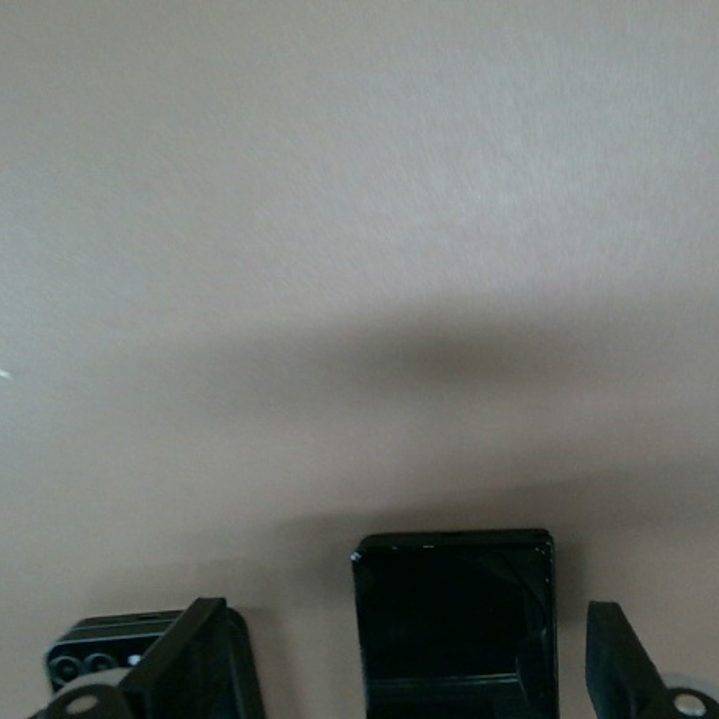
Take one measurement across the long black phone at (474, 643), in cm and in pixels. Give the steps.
True size ≈ 6.8 cm
Endpoints: (360, 647), (554, 641)
Apparent size = sqrt((554 - 360)^2 + (647 - 641)^2) = 194 px
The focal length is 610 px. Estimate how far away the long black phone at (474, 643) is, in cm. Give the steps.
Distance from the camera = focal length * true size / apparent size = 610 * 6.8 / 194 = 21.4 cm
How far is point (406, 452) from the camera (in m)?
0.216
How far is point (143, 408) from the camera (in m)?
0.218
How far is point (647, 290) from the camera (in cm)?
20.0
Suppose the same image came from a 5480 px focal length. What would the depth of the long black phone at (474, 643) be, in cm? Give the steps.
Distance from the camera = focal length * true size / apparent size = 5480 * 6.8 / 194 = 192.1 cm
